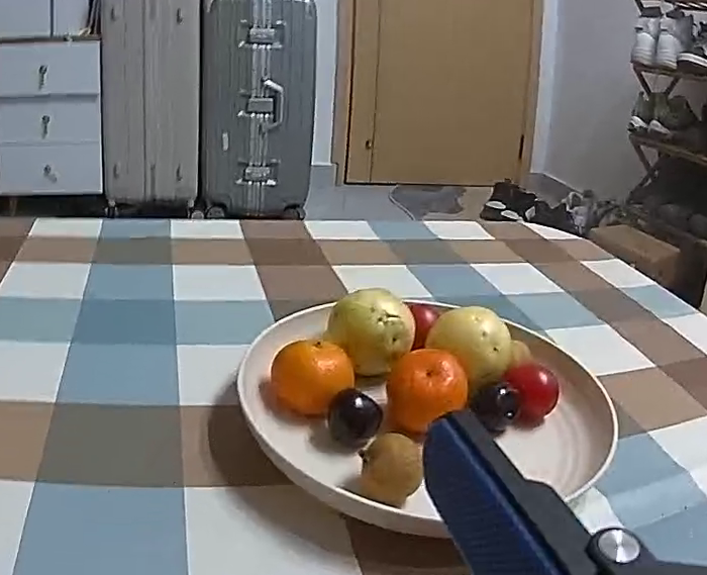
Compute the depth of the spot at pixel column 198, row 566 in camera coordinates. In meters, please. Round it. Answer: 0.25 meters
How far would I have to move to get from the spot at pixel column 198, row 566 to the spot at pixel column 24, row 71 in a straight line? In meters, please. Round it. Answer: 2.04 meters
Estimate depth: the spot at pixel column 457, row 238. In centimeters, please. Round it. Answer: 71 centimeters
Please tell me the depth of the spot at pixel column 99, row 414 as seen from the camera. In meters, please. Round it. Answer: 0.33 meters
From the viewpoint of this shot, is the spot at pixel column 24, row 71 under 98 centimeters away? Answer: no
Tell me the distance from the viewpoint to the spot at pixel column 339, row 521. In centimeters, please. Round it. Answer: 29 centimeters
